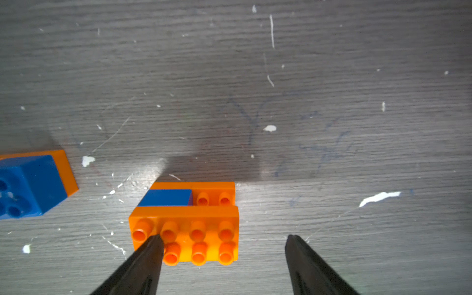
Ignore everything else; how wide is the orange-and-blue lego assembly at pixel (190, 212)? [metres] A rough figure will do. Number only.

0.06

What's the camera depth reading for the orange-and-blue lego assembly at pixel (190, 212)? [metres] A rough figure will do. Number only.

0.09

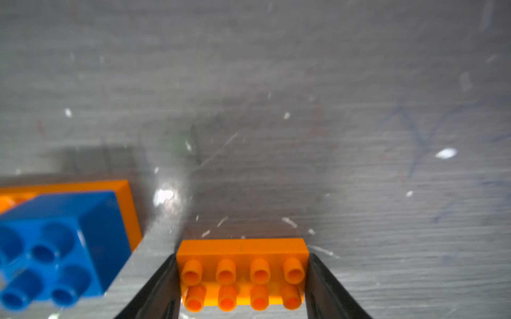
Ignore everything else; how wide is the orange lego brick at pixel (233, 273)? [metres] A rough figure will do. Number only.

0.03

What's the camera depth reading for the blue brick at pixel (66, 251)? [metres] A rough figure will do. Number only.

0.06

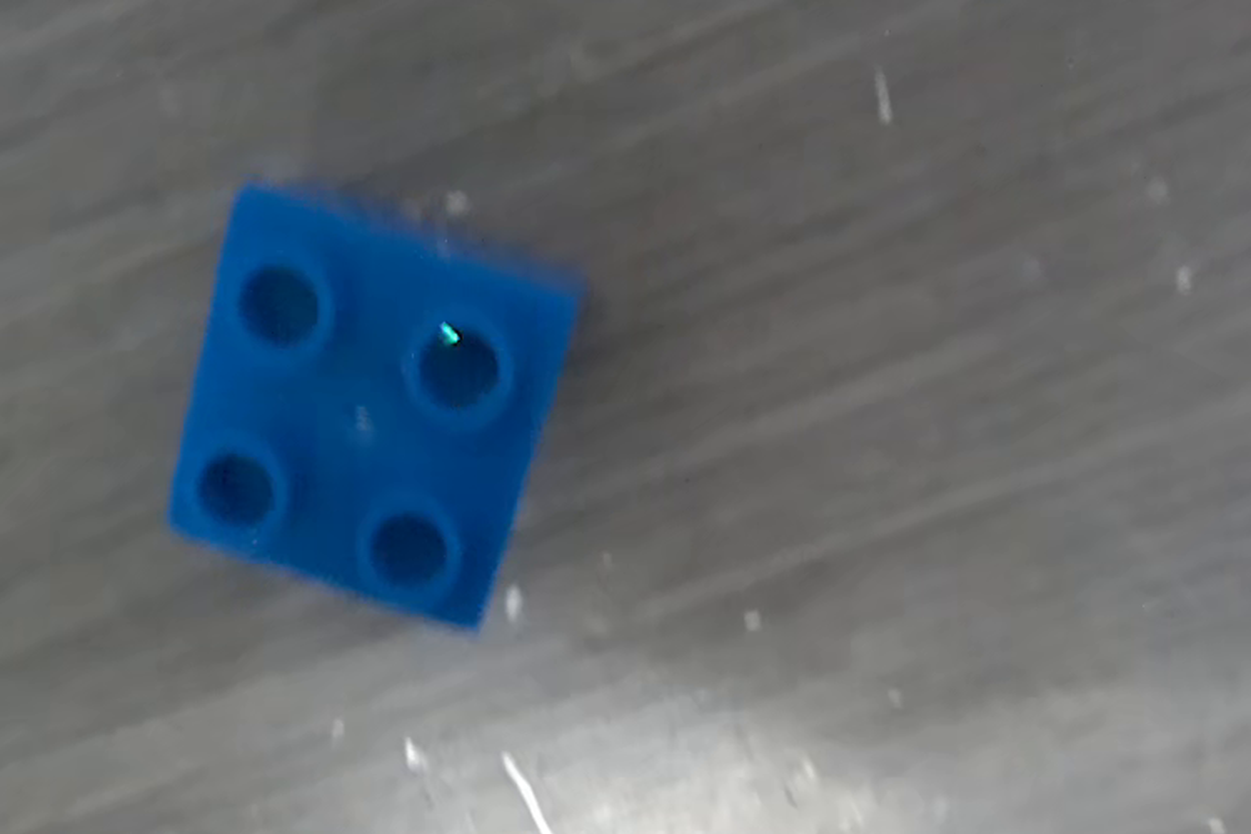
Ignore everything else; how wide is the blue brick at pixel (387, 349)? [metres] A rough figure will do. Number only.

0.03

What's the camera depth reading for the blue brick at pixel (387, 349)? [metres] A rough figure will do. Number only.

0.10

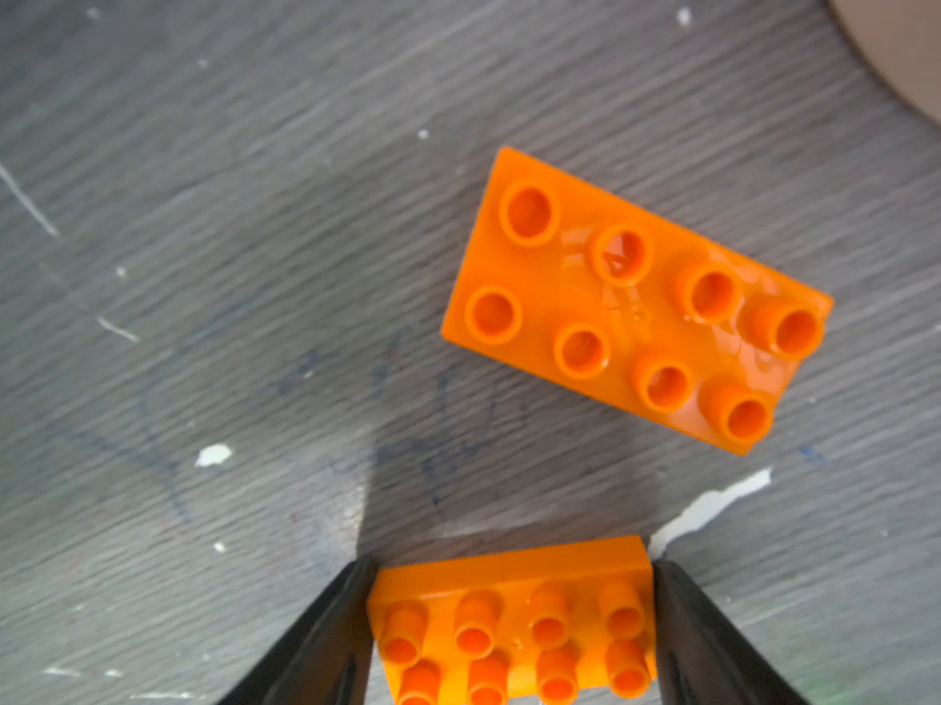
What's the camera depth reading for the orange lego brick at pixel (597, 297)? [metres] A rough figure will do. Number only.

0.07

